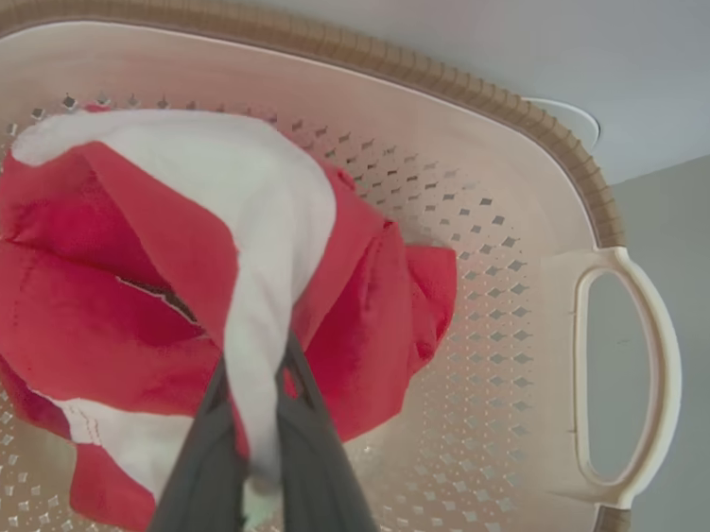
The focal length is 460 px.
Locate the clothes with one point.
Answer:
(82, 333)

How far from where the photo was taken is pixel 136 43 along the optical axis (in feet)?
0.607

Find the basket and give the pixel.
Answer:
(242, 25)

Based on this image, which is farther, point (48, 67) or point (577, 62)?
point (577, 62)

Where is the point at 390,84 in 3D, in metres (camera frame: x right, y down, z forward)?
(0.016, -0.083, 0.225)

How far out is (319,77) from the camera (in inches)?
8.68

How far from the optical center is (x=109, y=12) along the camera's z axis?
17.1 centimetres

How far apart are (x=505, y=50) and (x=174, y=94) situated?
15.9 centimetres

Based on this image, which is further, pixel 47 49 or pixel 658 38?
pixel 658 38

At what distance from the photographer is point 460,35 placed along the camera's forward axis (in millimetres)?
227

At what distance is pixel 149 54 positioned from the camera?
190 mm

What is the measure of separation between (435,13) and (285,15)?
6.4 cm

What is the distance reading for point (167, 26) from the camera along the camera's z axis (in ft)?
0.605

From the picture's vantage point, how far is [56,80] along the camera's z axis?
0.177 metres

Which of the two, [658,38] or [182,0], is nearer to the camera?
[182,0]

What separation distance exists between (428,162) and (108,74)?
6.29 inches

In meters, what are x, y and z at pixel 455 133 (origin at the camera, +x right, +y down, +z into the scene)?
(0.048, -0.063, 0.240)

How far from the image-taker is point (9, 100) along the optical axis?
0.529 feet

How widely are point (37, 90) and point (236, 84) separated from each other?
8.7cm
